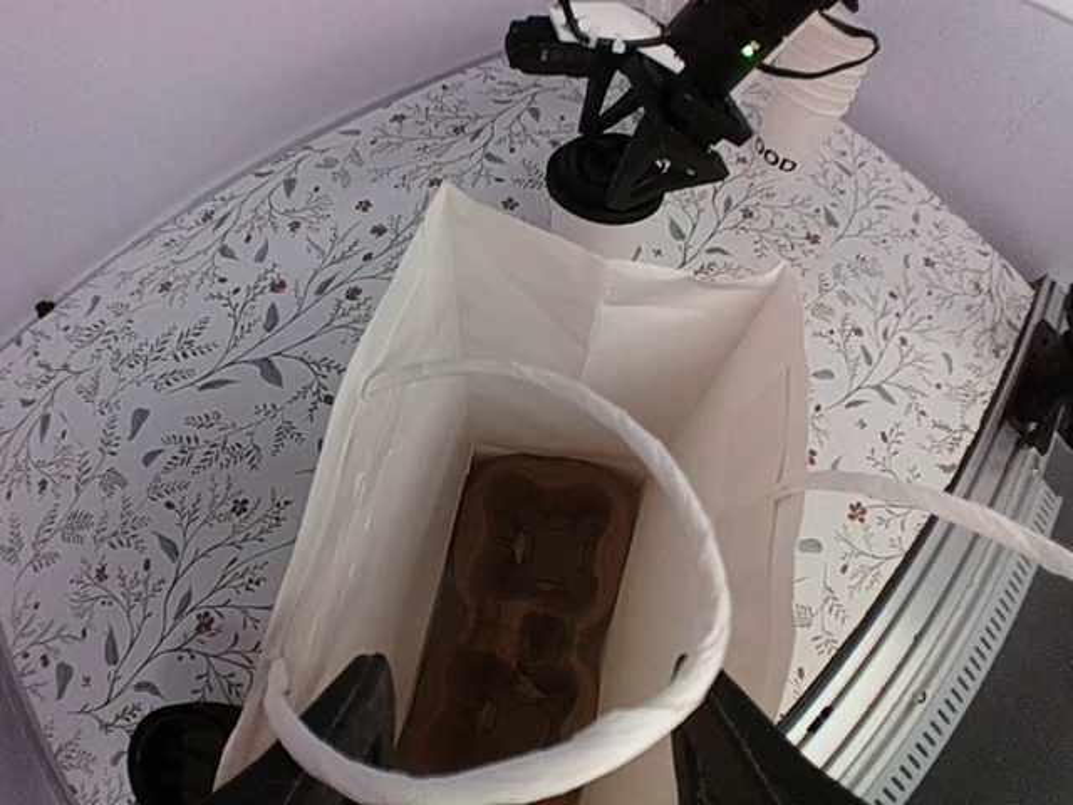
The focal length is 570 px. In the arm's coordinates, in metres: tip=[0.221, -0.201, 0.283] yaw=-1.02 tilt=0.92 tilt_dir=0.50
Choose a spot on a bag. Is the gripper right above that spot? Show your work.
Bag: pixel (512, 342)
Going straight down, the gripper lands at: (507, 672)
Error right in the image ≈ -0.004 m
Error up in the image ≈ 0.113 m
Image right, in the arm's axes = (cos(yaw), sin(yaw)) = (cos(-1.02), sin(-1.02)) = (0.523, -0.852)
Image up, in the arm's axes = (-sin(yaw), cos(yaw)) = (0.852, 0.523)
Move = error right × image right + error up × image up = -0.004 × (0.523, -0.852) + 0.113 × (0.852, 0.523) = (0.094, 0.063) m
Goal = tip + move = (0.221, -0.201) + (0.094, 0.063) = (0.315, -0.138) m
Distance to move = √(0.094² + 0.063²) = 0.113 m
Lined up (within 0.02 m)? 0.113 ≥ 0.02, so no
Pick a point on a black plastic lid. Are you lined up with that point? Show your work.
Black plastic lid: pixel (582, 166)
Going straight down, the gripper lands at: (507, 672)
Error right in the image ≈ 0.047 m
Error up in the image ≈ 0.329 m
Image right, in the arm's axes = (cos(yaw), sin(yaw)) = (cos(-1.02), sin(-1.02)) = (0.523, -0.852)
Image up, in the arm's axes = (-sin(yaw), cos(yaw)) = (0.852, 0.523)
Move = error right × image right + error up × image up = 0.047 × (0.523, -0.852) + 0.329 × (0.852, 0.523) = (0.305, 0.132) m
Goal = tip + move = (0.221, -0.201) + (0.305, 0.132) = (0.526, -0.069) m
Distance to move = √(0.305² + 0.132²) = 0.332 m
Lined up (within 0.02 m)? 0.332 ≥ 0.02, so no
